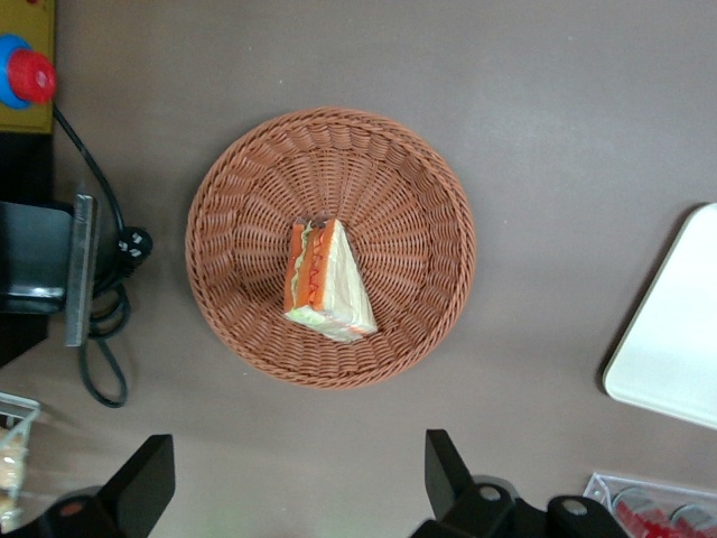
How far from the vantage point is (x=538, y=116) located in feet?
1.51

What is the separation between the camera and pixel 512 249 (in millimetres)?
501

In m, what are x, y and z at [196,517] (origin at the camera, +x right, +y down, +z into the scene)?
(-0.224, 0.330, 0.587)

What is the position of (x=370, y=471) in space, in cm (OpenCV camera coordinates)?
(1.2, 26.3, 58.0)

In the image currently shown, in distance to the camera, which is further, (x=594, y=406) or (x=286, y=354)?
(x=594, y=406)

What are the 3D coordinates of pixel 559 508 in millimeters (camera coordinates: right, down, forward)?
(47, 55, 102)

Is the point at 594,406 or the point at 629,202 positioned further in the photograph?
the point at 594,406

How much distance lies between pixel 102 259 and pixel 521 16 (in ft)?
1.66

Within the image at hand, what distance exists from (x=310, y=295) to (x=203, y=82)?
24.7 centimetres

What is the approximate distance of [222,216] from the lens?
446mm

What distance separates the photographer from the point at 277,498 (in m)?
0.58

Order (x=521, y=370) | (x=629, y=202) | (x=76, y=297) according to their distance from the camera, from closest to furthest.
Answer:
1. (x=76, y=297)
2. (x=629, y=202)
3. (x=521, y=370)

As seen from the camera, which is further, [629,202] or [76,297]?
[629,202]

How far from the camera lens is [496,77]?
447 millimetres

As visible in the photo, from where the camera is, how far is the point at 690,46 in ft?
1.47

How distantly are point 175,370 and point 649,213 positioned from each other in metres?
0.59

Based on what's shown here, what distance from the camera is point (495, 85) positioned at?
17.70 inches

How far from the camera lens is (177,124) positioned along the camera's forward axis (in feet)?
1.46

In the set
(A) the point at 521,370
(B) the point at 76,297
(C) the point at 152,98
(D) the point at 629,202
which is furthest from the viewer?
(A) the point at 521,370

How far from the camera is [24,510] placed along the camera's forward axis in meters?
0.57

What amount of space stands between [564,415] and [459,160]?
14.26 inches

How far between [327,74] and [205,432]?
17.69 inches

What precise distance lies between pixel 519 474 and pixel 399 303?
0.31m
